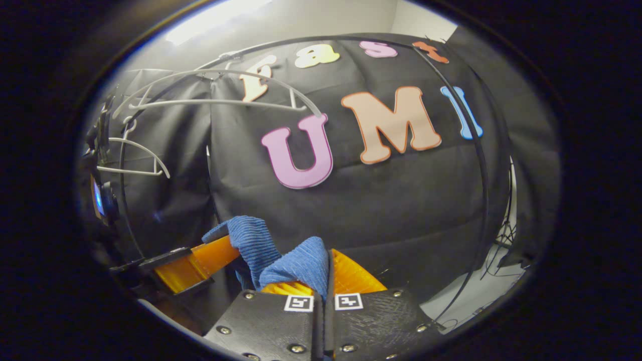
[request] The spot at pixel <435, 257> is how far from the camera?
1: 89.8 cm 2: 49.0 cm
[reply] 2
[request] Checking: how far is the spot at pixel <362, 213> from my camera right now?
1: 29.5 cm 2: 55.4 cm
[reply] 2
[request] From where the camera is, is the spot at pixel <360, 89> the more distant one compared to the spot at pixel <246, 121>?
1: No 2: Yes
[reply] 1
